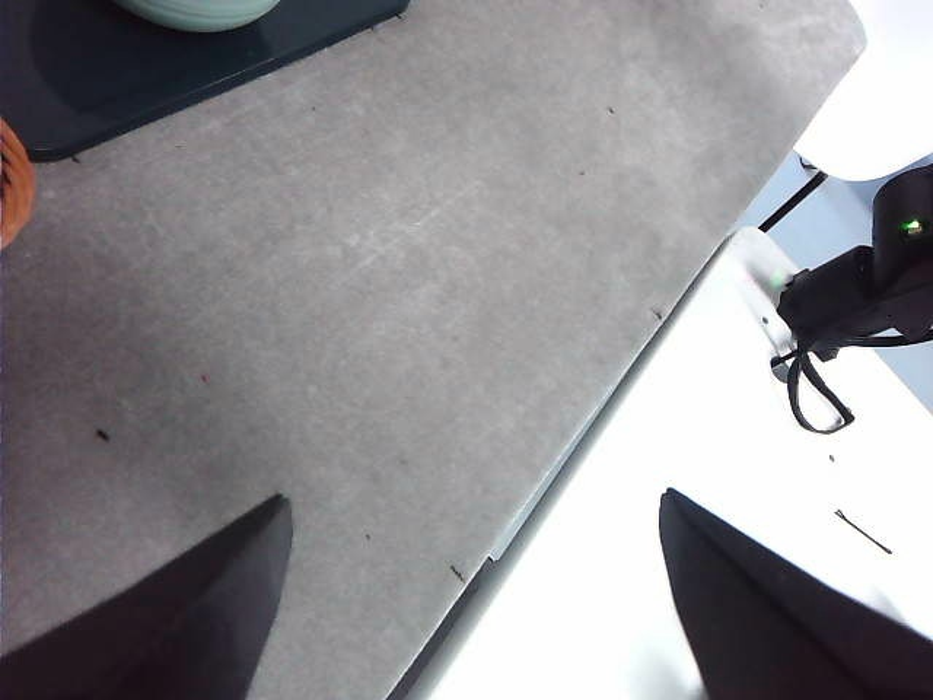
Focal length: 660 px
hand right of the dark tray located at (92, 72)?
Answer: Yes
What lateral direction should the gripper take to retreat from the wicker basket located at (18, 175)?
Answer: Right
